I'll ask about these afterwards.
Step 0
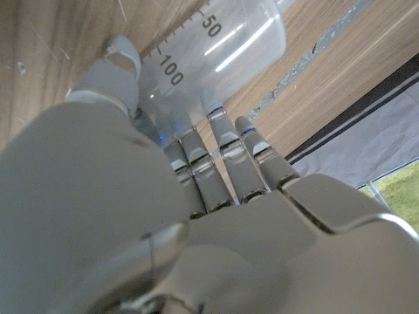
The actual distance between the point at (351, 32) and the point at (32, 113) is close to 300 millimeters.
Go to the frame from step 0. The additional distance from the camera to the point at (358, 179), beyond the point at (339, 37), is 166 millimeters.
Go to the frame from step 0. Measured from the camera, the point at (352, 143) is 391 millimeters away.
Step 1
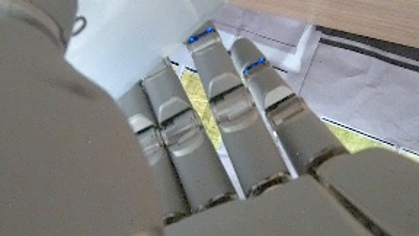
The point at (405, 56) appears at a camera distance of 495 millimeters.
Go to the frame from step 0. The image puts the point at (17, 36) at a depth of 103 millimeters.
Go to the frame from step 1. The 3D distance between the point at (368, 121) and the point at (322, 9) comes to 172 millimeters.
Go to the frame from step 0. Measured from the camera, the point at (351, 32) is 210 millimeters away.
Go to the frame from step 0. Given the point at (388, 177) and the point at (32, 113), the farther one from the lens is the point at (388, 177).
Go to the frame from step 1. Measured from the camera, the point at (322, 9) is 469 millimeters away.
